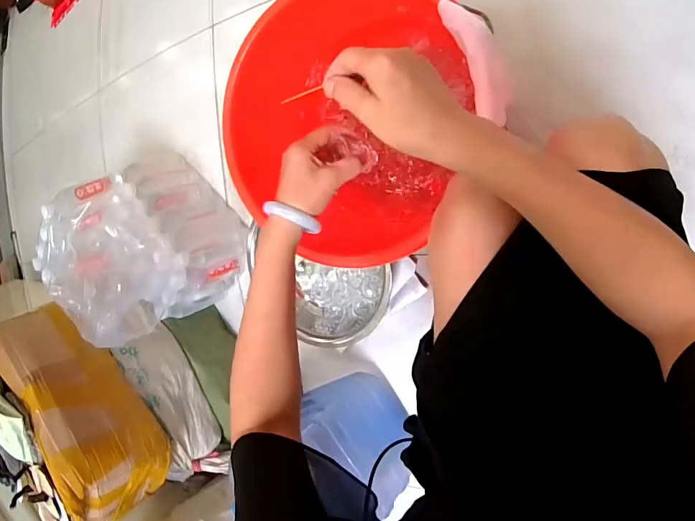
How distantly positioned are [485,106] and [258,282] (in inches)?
10.88

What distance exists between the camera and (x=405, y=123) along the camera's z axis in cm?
26.8

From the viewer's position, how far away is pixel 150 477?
0.798 metres

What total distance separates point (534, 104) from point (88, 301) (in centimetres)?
83.6

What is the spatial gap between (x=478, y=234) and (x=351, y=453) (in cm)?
52.2

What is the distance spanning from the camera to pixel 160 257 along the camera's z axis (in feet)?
2.721

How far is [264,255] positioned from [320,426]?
0.462m

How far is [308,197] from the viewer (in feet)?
1.350

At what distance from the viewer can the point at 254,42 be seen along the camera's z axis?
0.514 metres

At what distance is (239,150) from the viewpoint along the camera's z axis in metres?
0.575

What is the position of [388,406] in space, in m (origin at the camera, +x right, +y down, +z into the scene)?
(0.077, 0.287, 0.836)

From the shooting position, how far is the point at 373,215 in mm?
638

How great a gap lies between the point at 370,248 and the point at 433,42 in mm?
320

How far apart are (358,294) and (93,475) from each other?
2.081 ft

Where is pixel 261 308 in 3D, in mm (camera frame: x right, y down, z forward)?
(-82, 45, 409)

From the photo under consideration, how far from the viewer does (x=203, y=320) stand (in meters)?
1.089

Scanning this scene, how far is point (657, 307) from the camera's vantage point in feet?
0.789

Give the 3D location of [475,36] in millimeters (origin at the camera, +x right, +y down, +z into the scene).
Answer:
(119, -223, 382)
